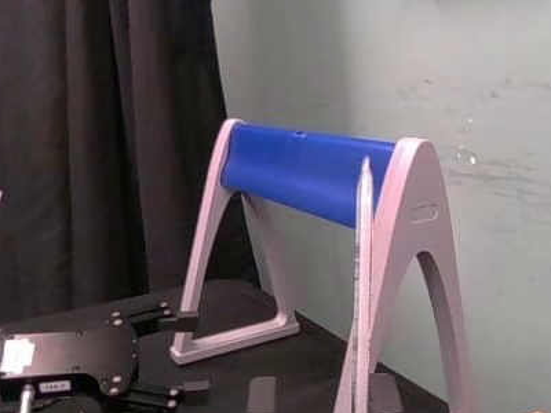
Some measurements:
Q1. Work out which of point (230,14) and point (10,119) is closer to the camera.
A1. point (10,119)

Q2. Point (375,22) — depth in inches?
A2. 36.1 inches

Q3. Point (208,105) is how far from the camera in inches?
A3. 43.8 inches

